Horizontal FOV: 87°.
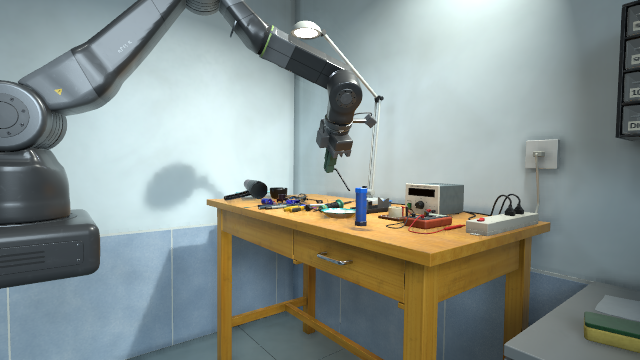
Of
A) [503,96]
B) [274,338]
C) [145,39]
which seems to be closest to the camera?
[145,39]

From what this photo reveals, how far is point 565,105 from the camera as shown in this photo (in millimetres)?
987

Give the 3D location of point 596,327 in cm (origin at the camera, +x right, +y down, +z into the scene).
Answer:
(48.9, 26.1, 59.9)

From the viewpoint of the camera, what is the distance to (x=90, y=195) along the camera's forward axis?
1.463 metres

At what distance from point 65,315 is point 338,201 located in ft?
4.119

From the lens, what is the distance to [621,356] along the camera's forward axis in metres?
0.558

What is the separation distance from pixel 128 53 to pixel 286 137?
144.0 centimetres

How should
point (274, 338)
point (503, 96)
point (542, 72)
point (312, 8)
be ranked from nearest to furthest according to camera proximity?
point (542, 72) < point (503, 96) < point (274, 338) < point (312, 8)

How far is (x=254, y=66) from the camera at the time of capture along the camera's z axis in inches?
75.36

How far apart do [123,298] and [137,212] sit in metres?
0.396

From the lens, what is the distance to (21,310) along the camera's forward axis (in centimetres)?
133.4

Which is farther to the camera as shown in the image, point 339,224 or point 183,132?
point 183,132

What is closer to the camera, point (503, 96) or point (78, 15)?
point (503, 96)

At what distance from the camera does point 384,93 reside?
152.4 cm

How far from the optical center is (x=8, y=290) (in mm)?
1309

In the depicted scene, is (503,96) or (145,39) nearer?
(145,39)

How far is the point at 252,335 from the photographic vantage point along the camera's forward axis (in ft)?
5.918

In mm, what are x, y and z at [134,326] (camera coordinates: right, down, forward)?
(-868, 685, 1584)

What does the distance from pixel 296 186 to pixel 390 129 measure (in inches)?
31.22

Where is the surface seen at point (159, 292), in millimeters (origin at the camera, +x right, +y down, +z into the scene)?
(-780, 547, 1646)

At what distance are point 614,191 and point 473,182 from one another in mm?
387

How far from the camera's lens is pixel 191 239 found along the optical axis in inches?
68.13

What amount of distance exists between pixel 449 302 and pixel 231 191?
47.36 inches
